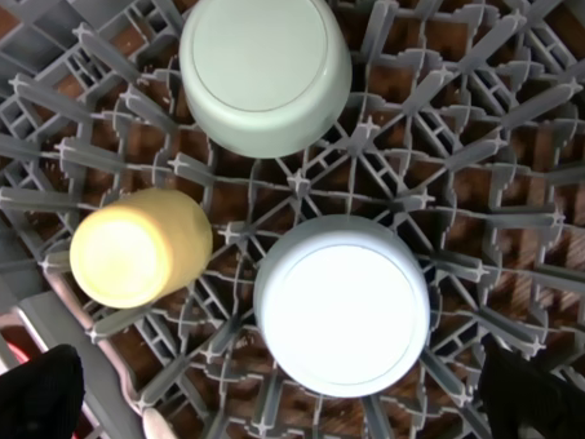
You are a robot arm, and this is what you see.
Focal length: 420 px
How far does pixel (399, 351) lie from the point of view of this shot?
A) 24.1 cm
B) 12.3 cm
C) 6.3 cm
Answer: A
pixel (521, 40) further than 70 cm from cam
A) No
B) Yes
Answer: A
is the camera less than 60 cm away from pixel (44, 216)
A) Yes
B) No
Answer: A
Estimate depth: pixel (98, 266).
A) 42.0 cm
B) 22.4 cm
C) 12.0 cm
D) 6.4 cm
Answer: B
Pixel (92, 147) and pixel (508, 384): which is further from the camera?
A) pixel (92, 147)
B) pixel (508, 384)
Answer: A
How far into the scene is pixel (528, 183), counting from the camera?
A) 21.2 cm
B) 32.7 cm
Answer: B
What's the distance between pixel (508, 384) and pixel (399, 351)?
A) 16.3 cm
B) 34.3 cm
Answer: A
